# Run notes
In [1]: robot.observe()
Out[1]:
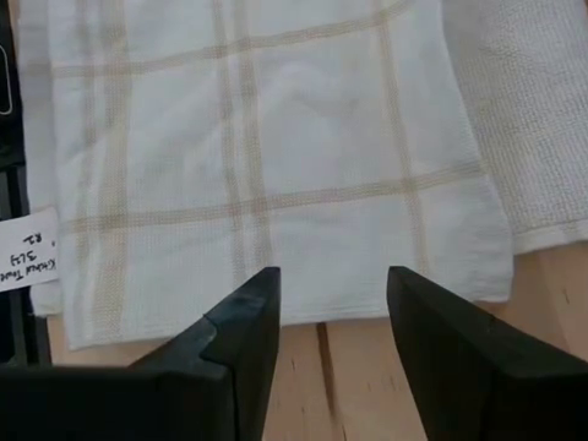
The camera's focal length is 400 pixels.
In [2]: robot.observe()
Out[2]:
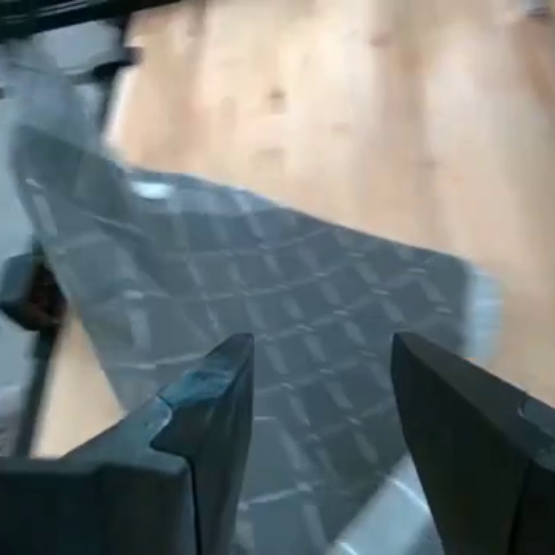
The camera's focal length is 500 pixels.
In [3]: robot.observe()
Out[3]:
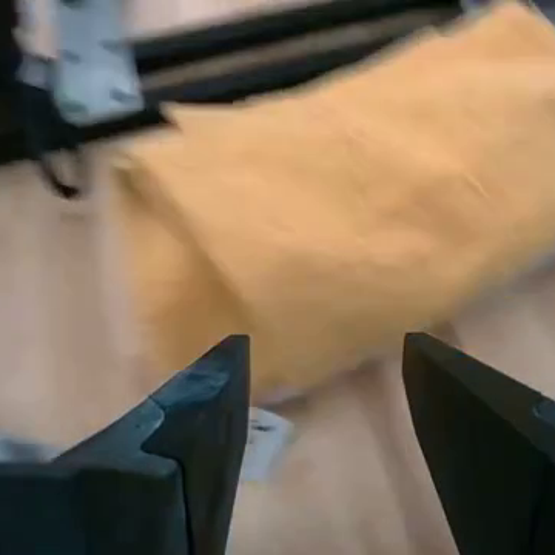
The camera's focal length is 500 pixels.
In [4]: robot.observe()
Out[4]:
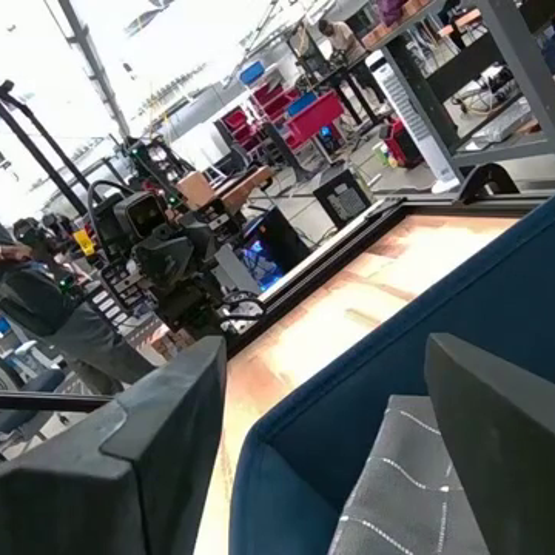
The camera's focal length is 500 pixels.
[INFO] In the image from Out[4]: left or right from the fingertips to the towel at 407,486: right
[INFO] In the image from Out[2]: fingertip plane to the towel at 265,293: 24.1 cm
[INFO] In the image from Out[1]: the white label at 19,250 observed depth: 20.3 cm
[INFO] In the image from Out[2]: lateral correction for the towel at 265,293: left
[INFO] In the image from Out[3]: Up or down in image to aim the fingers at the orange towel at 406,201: up
